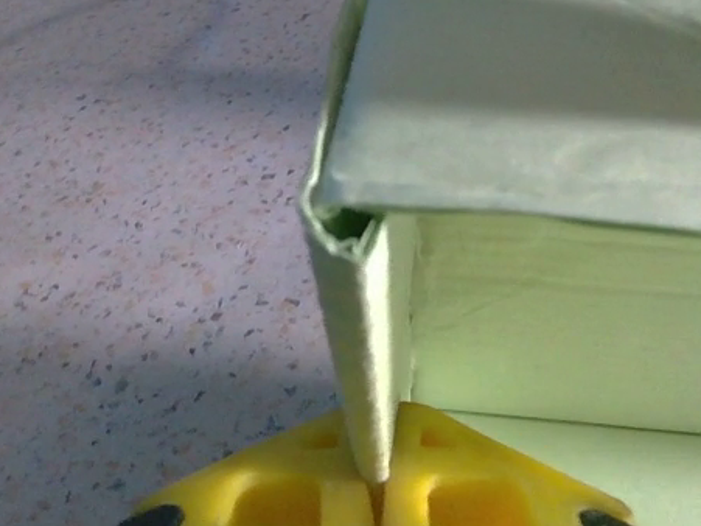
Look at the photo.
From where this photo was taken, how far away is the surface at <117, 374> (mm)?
roughly 158 mm
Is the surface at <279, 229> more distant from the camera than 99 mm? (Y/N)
Y
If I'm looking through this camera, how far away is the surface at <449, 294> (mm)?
roughly 96 mm
